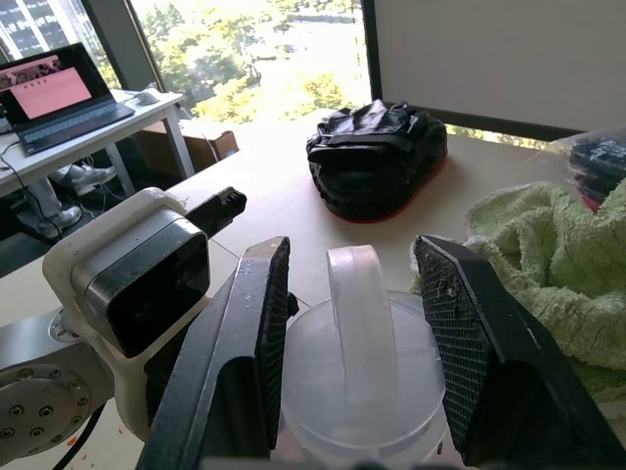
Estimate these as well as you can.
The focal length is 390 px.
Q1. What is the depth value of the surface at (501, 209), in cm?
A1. 42.6 centimeters

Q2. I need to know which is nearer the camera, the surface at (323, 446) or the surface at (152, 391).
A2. The surface at (323, 446)

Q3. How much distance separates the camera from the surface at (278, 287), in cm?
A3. 8.5 centimeters

